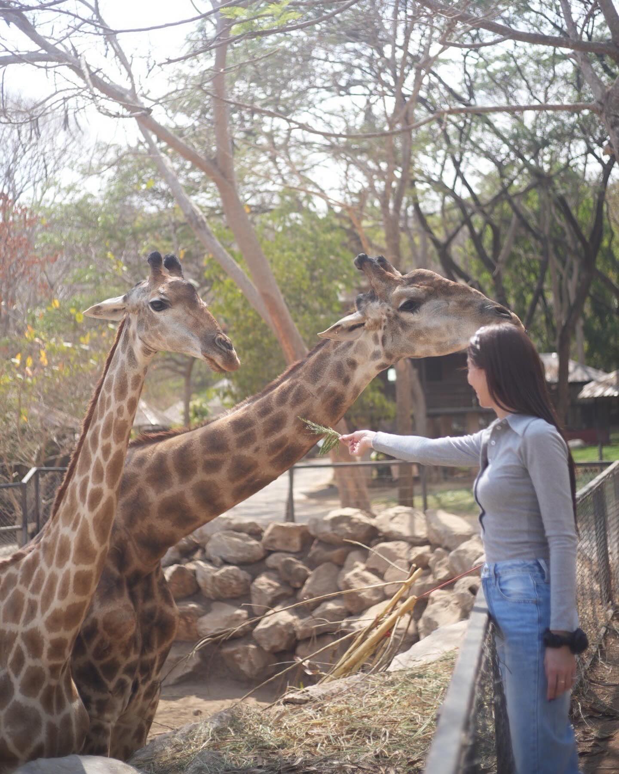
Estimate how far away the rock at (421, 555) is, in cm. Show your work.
Edges: (424, 545), (424, 569)
Physical size ≈ 28.4 cm
Size in pixels = 569 − 545 = 24 px
Focal length ≈ 820 px
Depth = focal length × physical size / size in pixels = 820 × 28.4 / 24 = 970.3 cm
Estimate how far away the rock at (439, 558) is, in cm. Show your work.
Edges: (444, 549), (431, 571)
Physical size ≈ 30.0 cm
Size in pixels = √((444 − 431)² + (571 − 549)²) = 26 px
Depth = focal length × physical size / size in pixels = 820 × 30.0 / 26 = 946.2 cm
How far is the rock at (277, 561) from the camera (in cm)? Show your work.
Edges: (266, 567), (293, 554)
Physical size ≈ 36.6 cm
Size in pixels = √((293 − 266)² + (567 − 554)²) = 30 px
Depth = focal length × physical size / size in pixels = 820 × 36.6 / 30 = 1000.4 cm
